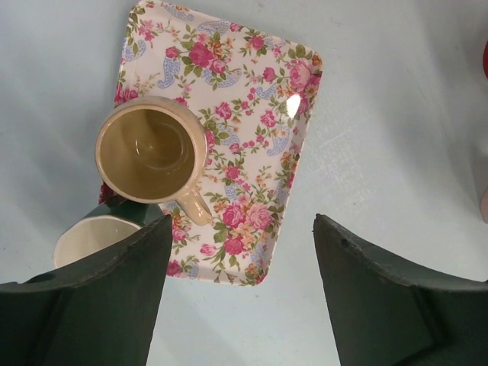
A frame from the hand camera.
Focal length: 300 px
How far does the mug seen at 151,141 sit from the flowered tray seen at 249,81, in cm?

Approximately 12.8 cm

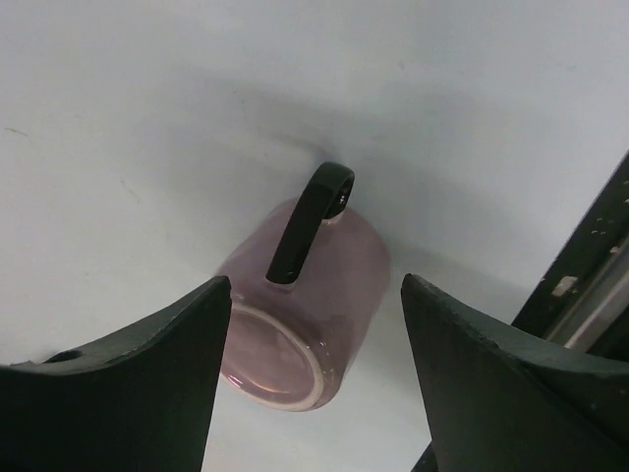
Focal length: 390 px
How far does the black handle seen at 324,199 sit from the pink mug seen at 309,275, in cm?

Approximately 3.6 cm

